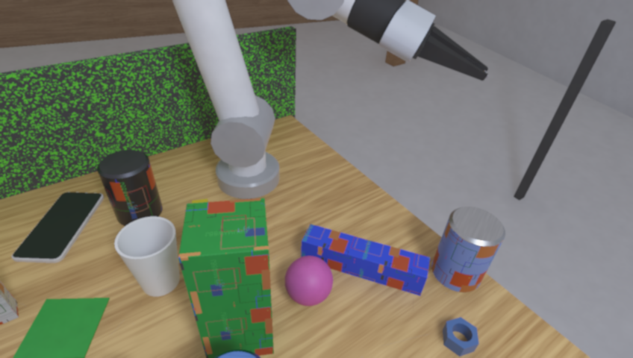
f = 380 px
(1) What's the range from the camera to the cup located at (147,242)? A rough figure will do. Tell me briefly.
Solution: Its depth is about 0.53 metres.
(2) Distance of point (609,230) relative to point (401,39)? A rough figure will do. Tell me briefly.
Solution: About 1.65 metres, straight-line.
(3) From this vantage point, how far off is the phone located at (58,228)? A rough figure will do. Tell me briefly.
Solution: 0.60 metres from the camera.
(4) Compute the norm of the vector from the cup located at (147,242) to the can located at (467,248). A rough figure will do. Tell me briefly.
Solution: Roughly 0.44 metres.
(5) Give me the range from the camera to the can located at (467,248). A rough figure will do. Tell me briefly.
Solution: 0.50 metres.
